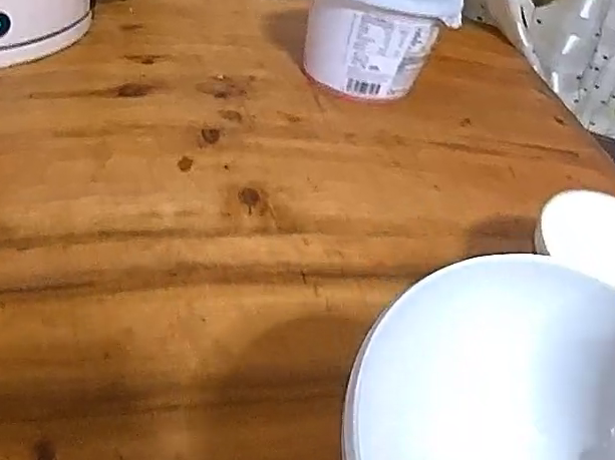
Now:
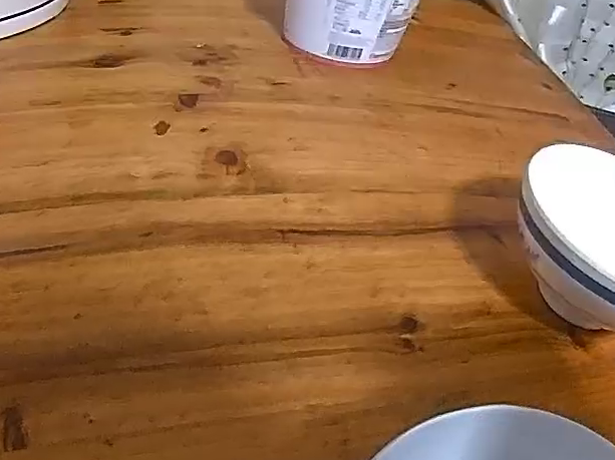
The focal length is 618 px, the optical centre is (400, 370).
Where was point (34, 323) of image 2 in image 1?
[64, 360]
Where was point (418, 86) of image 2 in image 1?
[433, 122]
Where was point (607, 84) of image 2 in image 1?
out of view
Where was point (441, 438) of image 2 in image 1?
moved
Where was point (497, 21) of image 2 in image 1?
[511, 51]
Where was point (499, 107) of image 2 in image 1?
[512, 144]
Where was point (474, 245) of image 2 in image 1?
hidden
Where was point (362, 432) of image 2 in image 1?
out of view
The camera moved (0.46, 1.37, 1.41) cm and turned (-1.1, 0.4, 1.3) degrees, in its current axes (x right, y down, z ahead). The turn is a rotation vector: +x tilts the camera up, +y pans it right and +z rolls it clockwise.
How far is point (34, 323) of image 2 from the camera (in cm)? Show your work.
Match in image 1: (64, 360)
Lens distortion: too large to triangulate
Estimated depth ≈ 22.2 cm
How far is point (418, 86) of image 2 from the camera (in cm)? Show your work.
Match in image 1: (433, 122)
Lens distortion: too large to triangulate
Estimated depth ≈ 42.4 cm
